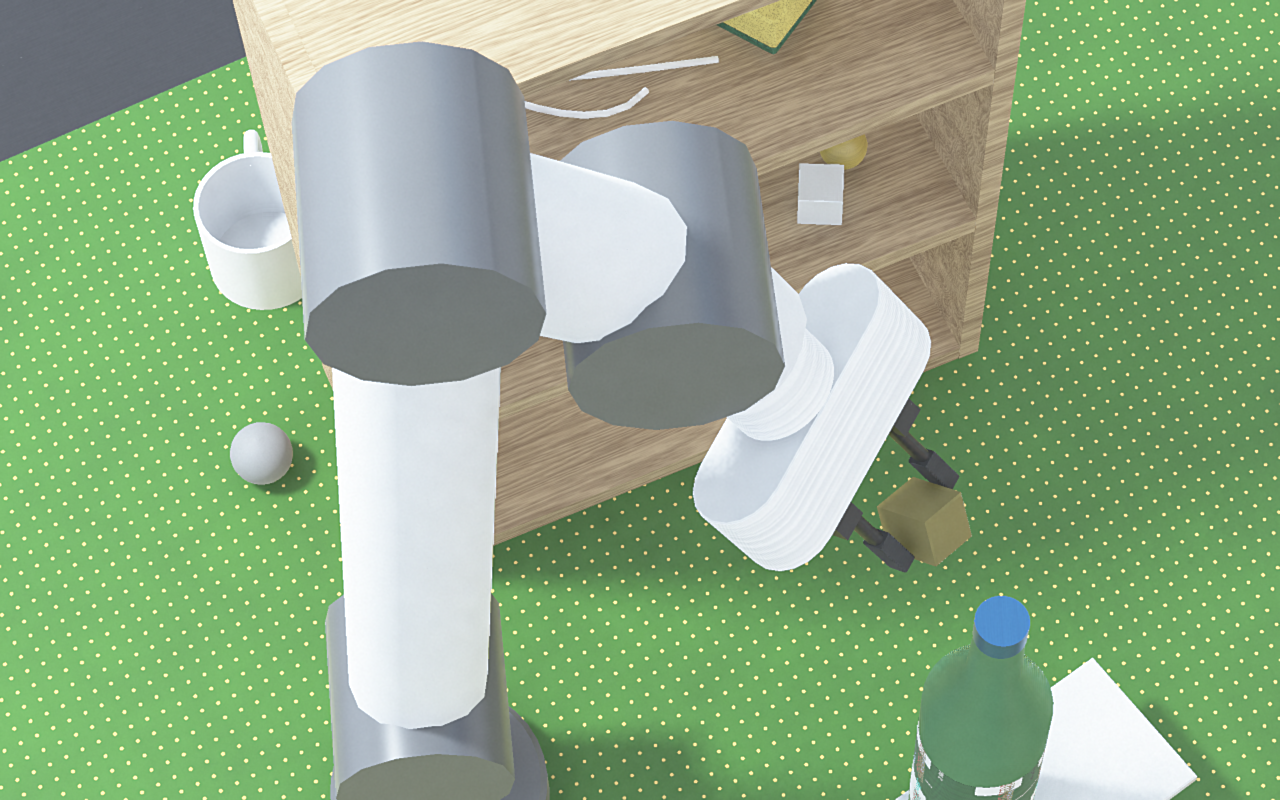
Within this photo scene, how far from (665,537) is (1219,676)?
382 millimetres

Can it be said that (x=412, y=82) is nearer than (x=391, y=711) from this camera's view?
Yes

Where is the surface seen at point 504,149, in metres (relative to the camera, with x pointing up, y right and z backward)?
(0.111, -0.060, -1.381)

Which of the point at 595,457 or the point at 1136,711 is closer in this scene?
the point at 1136,711

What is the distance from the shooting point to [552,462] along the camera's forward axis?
2.134 metres

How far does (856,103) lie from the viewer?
185.8 centimetres

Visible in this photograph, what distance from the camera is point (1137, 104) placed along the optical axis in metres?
2.276

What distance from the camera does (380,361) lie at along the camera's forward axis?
139.8cm

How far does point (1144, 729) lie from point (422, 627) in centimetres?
53.1

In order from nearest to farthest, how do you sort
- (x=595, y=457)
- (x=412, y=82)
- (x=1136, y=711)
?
(x=412, y=82) → (x=1136, y=711) → (x=595, y=457)

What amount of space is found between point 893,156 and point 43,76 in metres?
1.588

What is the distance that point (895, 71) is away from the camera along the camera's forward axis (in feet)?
6.130

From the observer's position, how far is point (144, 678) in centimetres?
208.2

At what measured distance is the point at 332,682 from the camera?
6.138 ft

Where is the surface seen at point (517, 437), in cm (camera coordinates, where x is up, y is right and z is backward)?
(-2.6, -8.4, -214.4)

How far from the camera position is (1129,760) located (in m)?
1.970

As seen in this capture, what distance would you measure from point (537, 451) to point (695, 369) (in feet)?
2.050

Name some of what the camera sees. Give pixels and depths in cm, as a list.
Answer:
- mug (248, 230): 224.2 cm
- ball (261, 453): 211.5 cm
